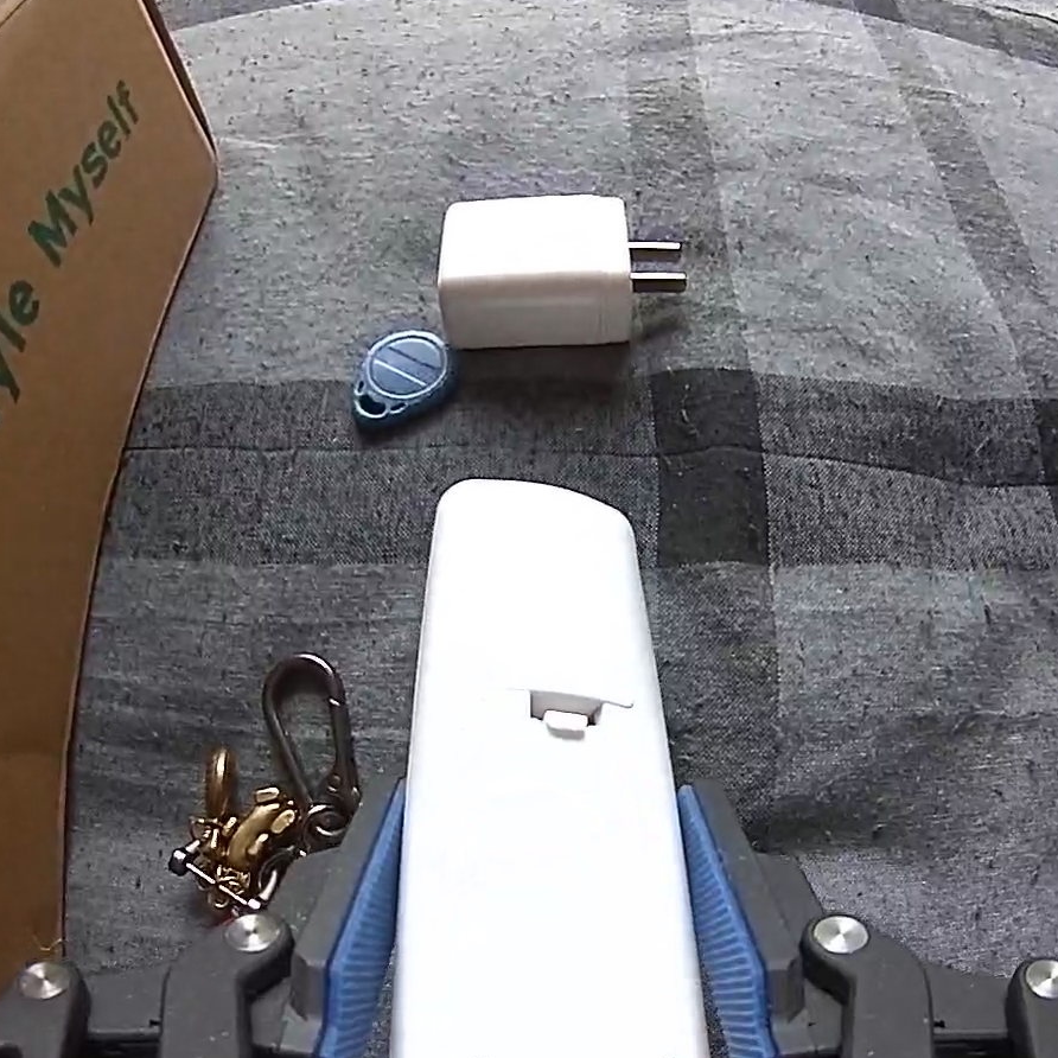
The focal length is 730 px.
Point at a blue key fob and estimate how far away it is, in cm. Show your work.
Location: (407, 374)
Opposite edges: (351, 399), (451, 353)
Size in pixels = sqrt((451 - 351)**2 + (399 - 353)**2) = 110 px
Actual size ~ 2.9 cm
Depth = focal length * actual size / size in pixels = 730 * 2.9 / 110 = 19.2 cm
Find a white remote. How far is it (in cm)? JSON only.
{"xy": [546, 1011], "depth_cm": 8.7}
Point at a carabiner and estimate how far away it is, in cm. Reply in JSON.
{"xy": [327, 808], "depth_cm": 15.9}
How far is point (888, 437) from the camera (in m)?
0.176
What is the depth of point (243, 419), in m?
0.186
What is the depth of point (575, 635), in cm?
12.7
